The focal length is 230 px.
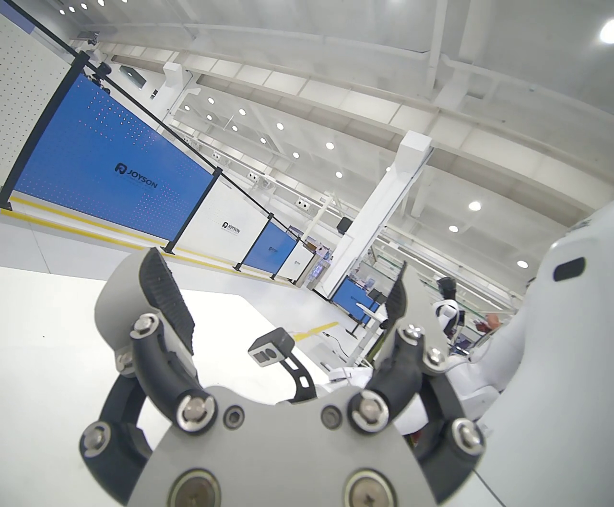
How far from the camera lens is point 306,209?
5638mm

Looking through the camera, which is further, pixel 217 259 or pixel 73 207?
pixel 217 259

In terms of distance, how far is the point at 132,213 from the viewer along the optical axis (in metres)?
2.129

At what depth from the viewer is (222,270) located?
3290 millimetres

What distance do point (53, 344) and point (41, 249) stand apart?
61.48 inches

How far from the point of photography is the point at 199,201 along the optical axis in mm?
2649

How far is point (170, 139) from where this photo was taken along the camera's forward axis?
2.072 m

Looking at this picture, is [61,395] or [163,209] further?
[163,209]

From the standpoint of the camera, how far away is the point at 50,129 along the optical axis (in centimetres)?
137.6

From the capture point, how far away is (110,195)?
1.894 metres

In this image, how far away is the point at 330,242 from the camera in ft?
18.524

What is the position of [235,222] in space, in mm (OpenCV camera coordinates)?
(-794, -488, 3306)

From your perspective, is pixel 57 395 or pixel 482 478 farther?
pixel 57 395

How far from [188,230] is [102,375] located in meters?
2.674

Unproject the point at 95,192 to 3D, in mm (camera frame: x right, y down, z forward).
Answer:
(-1597, -519, 1792)

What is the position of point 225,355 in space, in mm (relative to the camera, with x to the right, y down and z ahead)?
(-152, 232, 531)

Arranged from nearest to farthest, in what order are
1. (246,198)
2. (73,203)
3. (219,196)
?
1. (73,203)
2. (219,196)
3. (246,198)

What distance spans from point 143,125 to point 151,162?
0.313 m

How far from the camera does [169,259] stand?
241.6cm

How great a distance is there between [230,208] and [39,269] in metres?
2.130

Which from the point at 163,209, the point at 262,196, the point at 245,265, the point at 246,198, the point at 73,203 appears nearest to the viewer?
the point at 73,203

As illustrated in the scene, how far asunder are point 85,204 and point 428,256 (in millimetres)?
6224

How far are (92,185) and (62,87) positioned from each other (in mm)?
696
